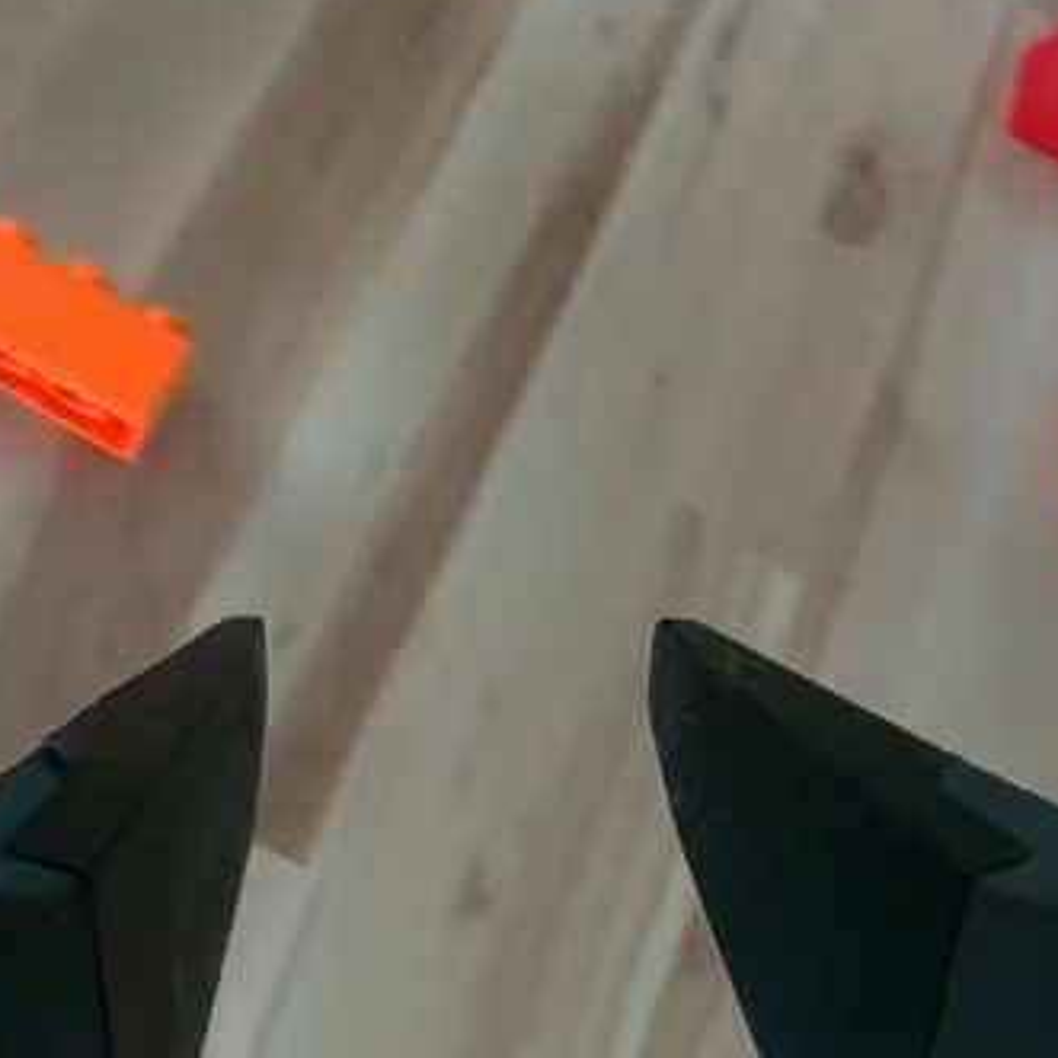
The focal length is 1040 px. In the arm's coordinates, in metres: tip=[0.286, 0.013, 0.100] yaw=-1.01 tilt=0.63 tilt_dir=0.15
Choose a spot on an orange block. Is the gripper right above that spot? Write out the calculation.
Orange block: pixel (7, 305)
Going straight down, the gripper lands at: (277, 698)
Offset right in the image: about -0.058 m
Offset up in the image: about 0.069 m
Image right, in the arm's axes = (cos(yaw), sin(yaw)) = (cos(-1.01), sin(-1.01)) = (0.532, -0.847)
Image up, in the arm's axes = (-sin(yaw), cos(yaw)) = (0.847, 0.532)
Move = offset right * image right + offset up * image up = -0.058 * (0.532, -0.847) + 0.069 * (0.847, 0.532) = (0.028, 0.086) m
Goal = tip + move = (0.286, 0.013) + (0.028, 0.086) = (0.314, 0.099) m
Length of the move = sqrt(0.028^2 + 0.086^2) = 0.090 m
Lined up (within 0.02 m)? 0.090 >= 0.02, so no
